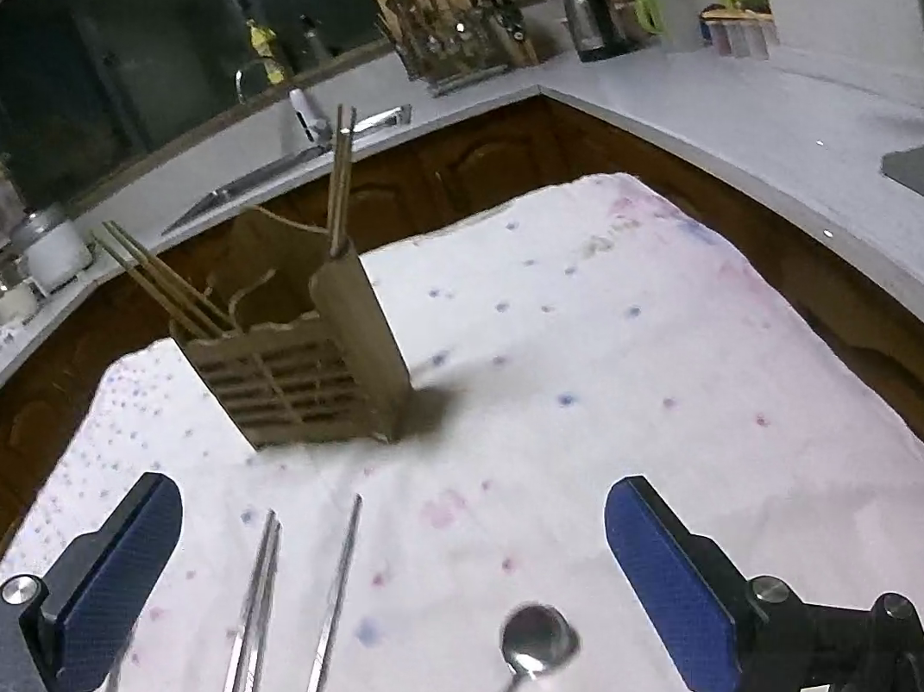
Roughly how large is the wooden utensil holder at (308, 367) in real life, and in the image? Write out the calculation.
Actual size ≈ 18.9 cm
Opposite edges: (233, 227), (333, 441)
Size in the image = √((333 - 233)² + (441 - 227)²) = 236 px
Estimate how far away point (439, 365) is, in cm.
45.0
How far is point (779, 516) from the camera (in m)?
0.202
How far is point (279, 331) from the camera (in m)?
0.362
